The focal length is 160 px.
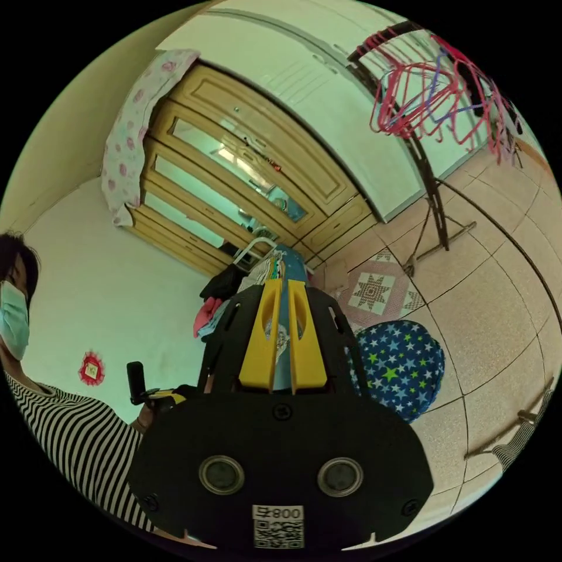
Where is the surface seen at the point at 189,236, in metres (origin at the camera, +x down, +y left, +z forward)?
(-0.637, 1.160, 1.834)

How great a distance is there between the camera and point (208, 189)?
1.49m

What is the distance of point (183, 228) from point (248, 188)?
3.181 feet

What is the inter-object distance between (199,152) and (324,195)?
4.463 feet

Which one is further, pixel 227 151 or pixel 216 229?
pixel 216 229

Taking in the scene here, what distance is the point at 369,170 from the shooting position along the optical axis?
3.971 feet

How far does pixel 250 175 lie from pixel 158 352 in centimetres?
214.1

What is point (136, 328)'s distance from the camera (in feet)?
4.53

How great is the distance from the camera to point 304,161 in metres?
1.29

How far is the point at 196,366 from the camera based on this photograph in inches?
66.18

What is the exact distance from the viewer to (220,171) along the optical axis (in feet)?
4.41

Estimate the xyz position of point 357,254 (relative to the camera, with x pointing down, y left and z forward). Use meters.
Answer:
(-0.387, -0.925, 1.824)

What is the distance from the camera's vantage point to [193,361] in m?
1.69

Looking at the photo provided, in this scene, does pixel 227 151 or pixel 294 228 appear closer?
pixel 227 151

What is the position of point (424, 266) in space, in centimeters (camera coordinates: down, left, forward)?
(-18.5, -126.2, 111.2)

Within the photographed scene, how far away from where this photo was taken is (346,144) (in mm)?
1052

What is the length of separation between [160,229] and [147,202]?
0.40 meters

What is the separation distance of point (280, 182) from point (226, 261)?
1226 mm

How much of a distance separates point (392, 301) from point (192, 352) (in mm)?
2215

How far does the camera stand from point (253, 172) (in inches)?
54.96
